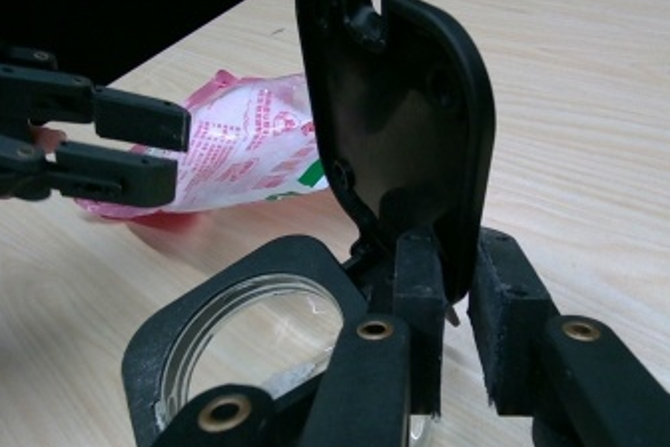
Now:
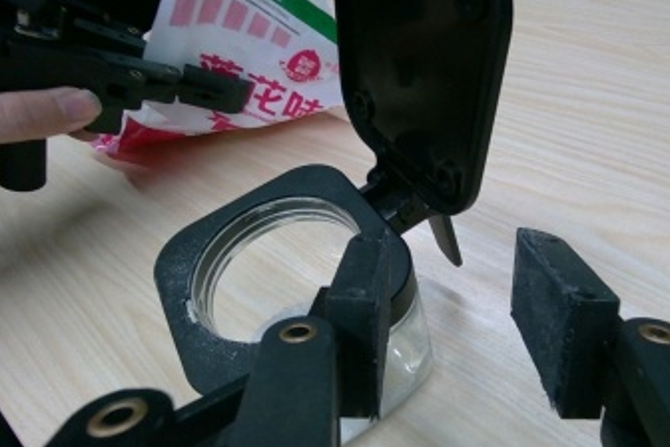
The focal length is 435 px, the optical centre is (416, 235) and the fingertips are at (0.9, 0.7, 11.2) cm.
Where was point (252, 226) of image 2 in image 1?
[230, 304]
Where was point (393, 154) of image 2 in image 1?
[377, 224]
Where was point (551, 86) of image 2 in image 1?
[547, 114]
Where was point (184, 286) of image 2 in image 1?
[152, 386]
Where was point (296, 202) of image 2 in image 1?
[275, 279]
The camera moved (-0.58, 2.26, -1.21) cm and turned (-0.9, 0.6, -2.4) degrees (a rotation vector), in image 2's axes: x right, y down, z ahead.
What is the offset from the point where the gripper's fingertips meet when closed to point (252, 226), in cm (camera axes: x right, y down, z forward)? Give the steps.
Match in image 1: (230, 304)
Lens distortion: small
Without the rotation = (230, 304) rotated by (0.9, -0.6, 2.4) degrees = (222, 289)
Shift in y = 289 - 226 = 63 px
Pixels from centre = 289 - 235 = 54 px
Depth = (focal length * move down - pixels from centre * move ahead) / shift = (435 * 2.26 - 54 * (-1.21)) / 63 = (983.1 - (-65.34)) / 63 = 1048.44 / 63 = 16.6 cm
Right of the camera = (x - centre x) * depth / focal length = (252 - 416) * 16.6 / 435 = -6.3 cm
Down from the camera = (y - centre y) * depth / focal length = (226 - 235) * 16.6 / 435 = -0.3 cm
Offset = (right, down, depth) - fingertips = (-6.3, -0.3, 16.6) - (0.9, 0.7, 11.2) = (-7.2, -1.0, 5.4) cm
Between the fingers? no
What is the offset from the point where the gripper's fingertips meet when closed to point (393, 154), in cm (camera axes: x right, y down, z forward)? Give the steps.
Match in image 1: (377, 224)
Lens distortion: small
Without the rotation = (377, 224) rotated by (0.9, -0.6, 2.4) degrees = (373, 215)
Shift in y = 215 - 154 = 61 px
Pixels from centre = 215 - 235 = -20 px
Depth = (focal length * move down - pixels from centre * move ahead) / shift = (435 * 2.26 - (-20) * (-1.21)) / 61 = (983.1 - 24.2) / 61 = 958.9 / 61 = 15.7 cm
Right of the camera = (x - centre x) * depth / focal length = (393 - 416) * 15.7 / 435 = -0.8 cm
Down from the camera = (y - centre y) * depth / focal length = (154 - 235) * 15.7 / 435 = -2.9 cm
Offset = (right, down, depth) - fingertips = (-0.8, -2.9, 15.7) - (0.9, 0.7, 11.2) = (-1.7, -3.6, 4.5) cm
Between the fingers? no
